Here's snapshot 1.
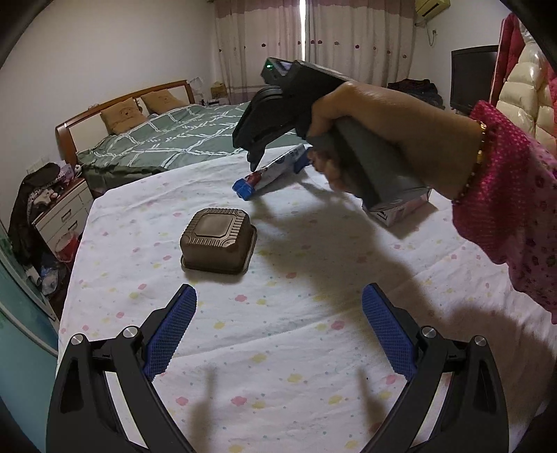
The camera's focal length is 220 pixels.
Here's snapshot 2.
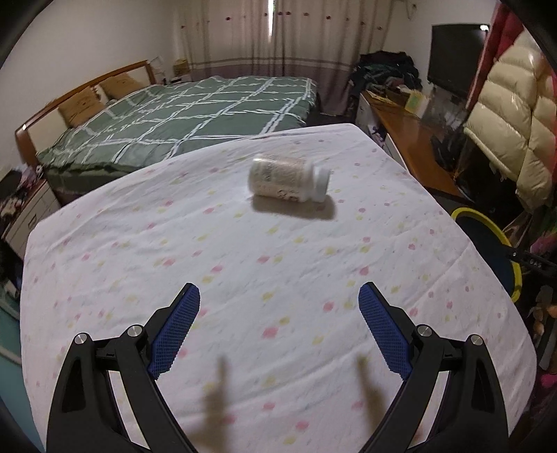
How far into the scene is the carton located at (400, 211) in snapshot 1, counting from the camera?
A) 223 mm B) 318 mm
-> A
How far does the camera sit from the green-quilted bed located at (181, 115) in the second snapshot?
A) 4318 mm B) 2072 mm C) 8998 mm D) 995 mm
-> D
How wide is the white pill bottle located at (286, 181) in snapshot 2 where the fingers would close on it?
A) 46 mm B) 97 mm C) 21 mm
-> A
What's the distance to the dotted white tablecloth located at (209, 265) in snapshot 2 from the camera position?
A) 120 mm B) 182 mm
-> B
